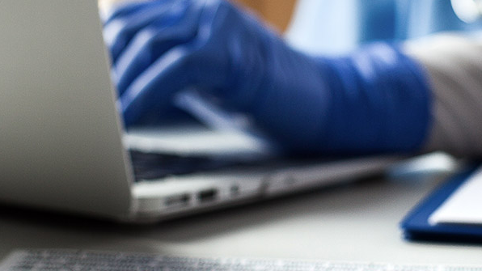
From where the picture was taken, the blue nitrile glove is about 621 mm away.
